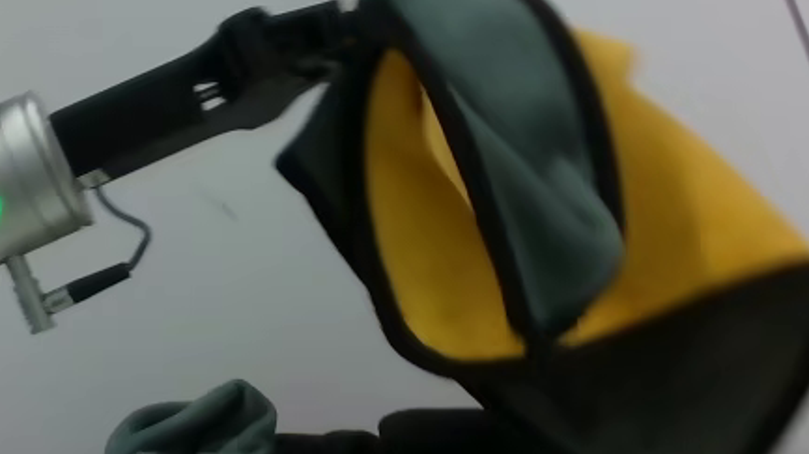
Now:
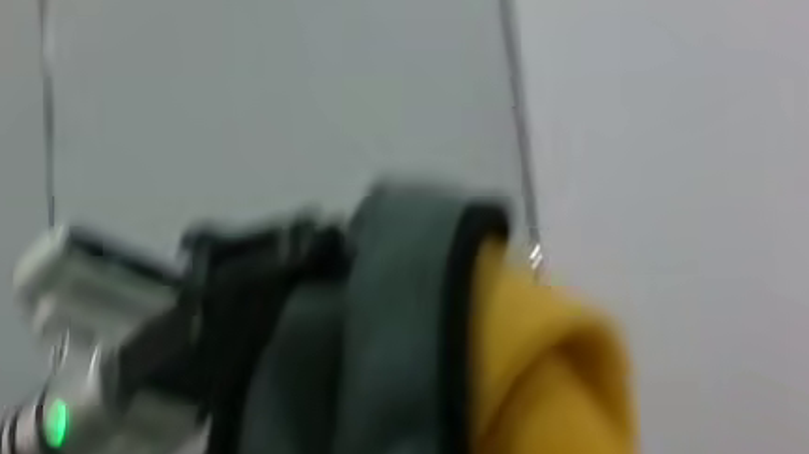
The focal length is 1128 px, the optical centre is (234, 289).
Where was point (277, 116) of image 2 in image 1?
[109, 63]
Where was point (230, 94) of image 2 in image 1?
[57, 52]
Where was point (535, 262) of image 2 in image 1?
hidden
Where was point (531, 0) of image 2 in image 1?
out of view
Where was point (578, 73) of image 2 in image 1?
out of view
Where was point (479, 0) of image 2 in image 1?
out of view
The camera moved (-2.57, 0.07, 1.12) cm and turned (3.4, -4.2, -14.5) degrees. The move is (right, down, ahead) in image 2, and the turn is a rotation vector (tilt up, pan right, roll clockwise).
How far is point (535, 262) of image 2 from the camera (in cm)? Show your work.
Match in image 1: hidden, so can't triangulate
Depth by eye ≈ 91.7 cm
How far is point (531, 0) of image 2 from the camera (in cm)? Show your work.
Match in image 1: out of view, so can't triangulate
Depth by eye ≈ 91.5 cm
